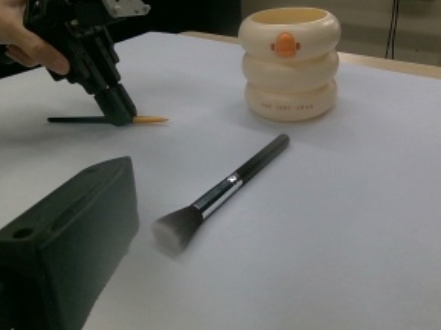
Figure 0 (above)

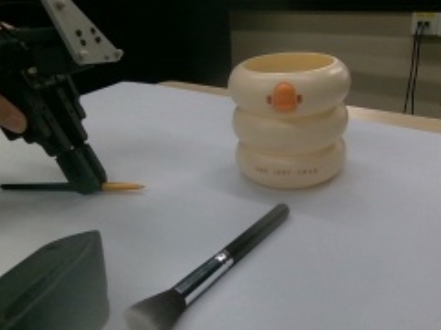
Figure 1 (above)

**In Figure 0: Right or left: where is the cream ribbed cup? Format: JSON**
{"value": "right"}

